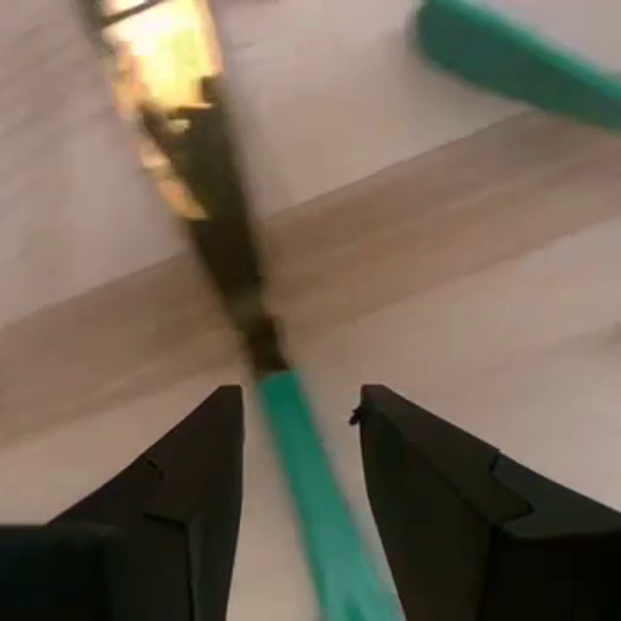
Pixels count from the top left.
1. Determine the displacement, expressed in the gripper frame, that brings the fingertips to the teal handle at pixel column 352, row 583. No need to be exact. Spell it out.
right: two centimetres / down: five centimetres / forward: zero centimetres
